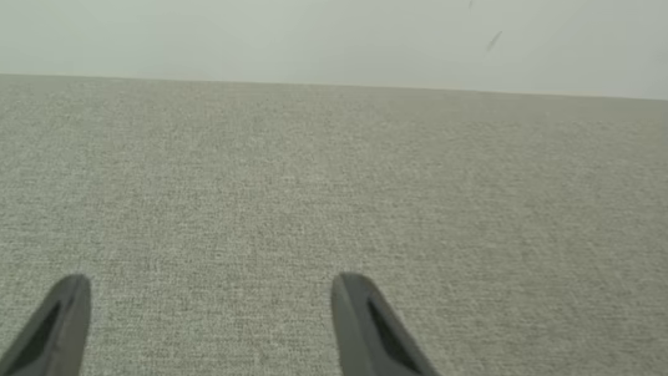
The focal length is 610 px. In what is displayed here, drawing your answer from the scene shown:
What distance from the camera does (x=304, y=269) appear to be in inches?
9.44

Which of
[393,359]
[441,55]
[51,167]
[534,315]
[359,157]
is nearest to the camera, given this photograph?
[393,359]

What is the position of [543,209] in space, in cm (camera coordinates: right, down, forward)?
(9.4, 1.2, 30.6)

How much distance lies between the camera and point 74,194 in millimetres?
261

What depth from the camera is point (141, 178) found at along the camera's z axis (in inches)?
11.04

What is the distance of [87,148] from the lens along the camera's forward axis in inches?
11.93

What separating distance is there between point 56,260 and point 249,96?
0.214m

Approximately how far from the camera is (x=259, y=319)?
21.2cm

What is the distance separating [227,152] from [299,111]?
0.269ft

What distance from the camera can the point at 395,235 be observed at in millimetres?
270

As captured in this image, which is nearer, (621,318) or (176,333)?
(176,333)

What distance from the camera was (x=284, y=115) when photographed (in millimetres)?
378

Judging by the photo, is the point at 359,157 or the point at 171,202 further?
the point at 359,157

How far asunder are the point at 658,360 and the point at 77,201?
0.232 meters

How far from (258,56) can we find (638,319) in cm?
44.3

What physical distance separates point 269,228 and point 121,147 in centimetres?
10.4

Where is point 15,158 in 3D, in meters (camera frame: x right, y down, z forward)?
(-0.156, -0.016, 0.284)

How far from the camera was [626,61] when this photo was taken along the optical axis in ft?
2.212

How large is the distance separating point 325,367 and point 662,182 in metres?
0.231

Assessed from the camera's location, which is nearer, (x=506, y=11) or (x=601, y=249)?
(x=601, y=249)

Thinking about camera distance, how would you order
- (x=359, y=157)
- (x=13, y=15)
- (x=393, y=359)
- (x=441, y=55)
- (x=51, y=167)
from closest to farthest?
1. (x=393, y=359)
2. (x=51, y=167)
3. (x=359, y=157)
4. (x=13, y=15)
5. (x=441, y=55)

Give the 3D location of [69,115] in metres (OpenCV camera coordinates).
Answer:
(-0.151, -0.043, 0.342)

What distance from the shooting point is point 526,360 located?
219 mm
